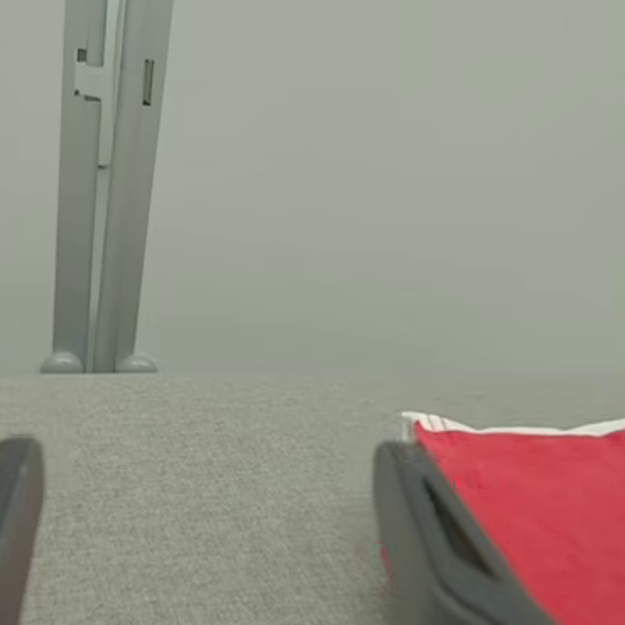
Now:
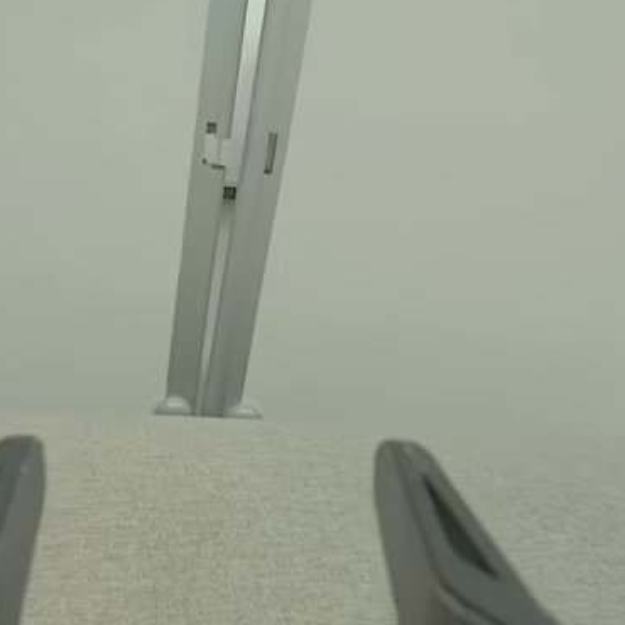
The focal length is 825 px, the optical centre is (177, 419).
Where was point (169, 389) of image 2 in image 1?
[56, 340]
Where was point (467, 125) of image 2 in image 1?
[354, 49]
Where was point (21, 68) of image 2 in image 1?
out of view
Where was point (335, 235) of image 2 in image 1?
[222, 171]
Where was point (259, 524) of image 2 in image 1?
[128, 493]
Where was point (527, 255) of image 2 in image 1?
[422, 188]
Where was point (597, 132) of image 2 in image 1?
[488, 55]
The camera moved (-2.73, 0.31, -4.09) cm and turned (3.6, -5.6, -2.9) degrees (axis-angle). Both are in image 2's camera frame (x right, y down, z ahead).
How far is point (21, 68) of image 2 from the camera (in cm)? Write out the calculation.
Same point in image 1: out of view, so can't triangulate
Estimated depth ~ 67.0 cm
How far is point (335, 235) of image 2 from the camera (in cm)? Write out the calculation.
Same point in image 1: (222, 171)
Lens distortion: small
With the camera's turn undone = (222, 171) rotated by (-3.6, 5.6, 2.9) degrees = (313, 229)
Shift in x = 313 - 335 = -22 px
Pixels from centre = 313 - 177 = 136 px
Depth = (focal length * move right - pixels from centre * move ahead) / shift = (825 * (-2.73) - 136 * (-4.09)) / (-22) = (-2252.25 - (-556.24)) / (-22) = -1696.01 / (-22) = 77.1 cm
